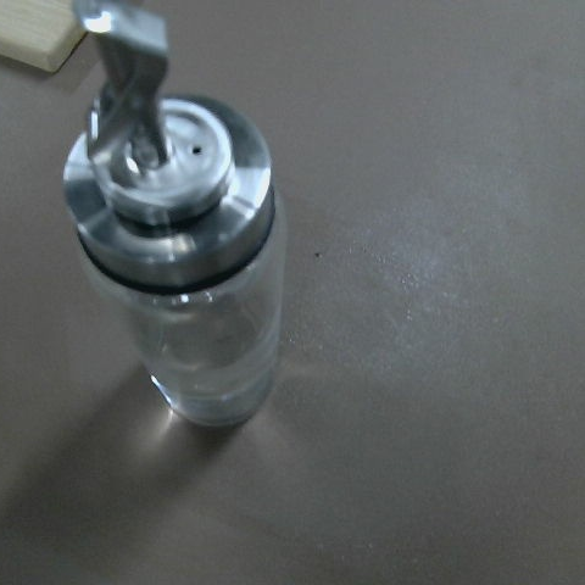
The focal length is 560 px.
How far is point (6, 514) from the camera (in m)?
0.259
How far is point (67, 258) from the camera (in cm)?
31.1
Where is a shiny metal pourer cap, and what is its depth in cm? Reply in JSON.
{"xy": [167, 176], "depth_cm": 12.8}
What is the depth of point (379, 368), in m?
0.283
